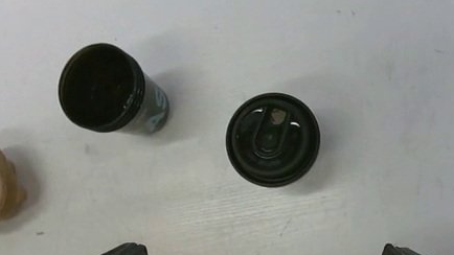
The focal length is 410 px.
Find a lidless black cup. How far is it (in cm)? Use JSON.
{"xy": [107, 94], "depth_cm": 45.4}
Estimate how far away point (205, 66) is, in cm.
50.9
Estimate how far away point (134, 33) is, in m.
0.53
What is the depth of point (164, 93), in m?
0.50
